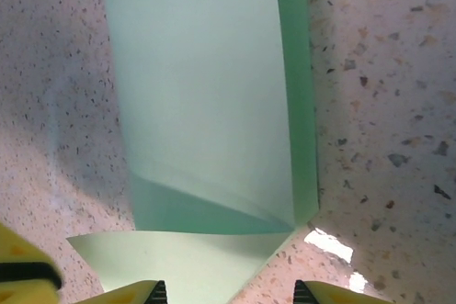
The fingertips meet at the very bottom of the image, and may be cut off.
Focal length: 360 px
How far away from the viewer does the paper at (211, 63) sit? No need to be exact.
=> 12 cm
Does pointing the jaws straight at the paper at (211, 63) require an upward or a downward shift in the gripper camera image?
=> Up
